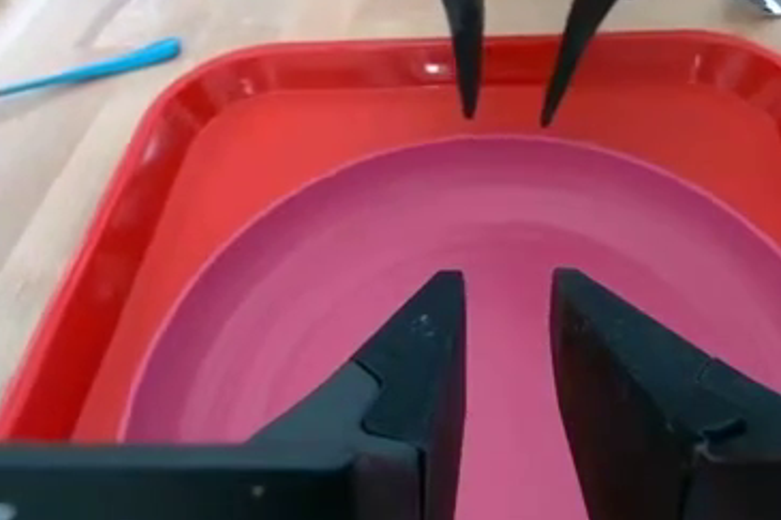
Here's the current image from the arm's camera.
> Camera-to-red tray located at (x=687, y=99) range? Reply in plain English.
I'd say 37.5 cm.
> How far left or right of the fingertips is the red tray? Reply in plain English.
For the red tray: 12.1 cm to the right.
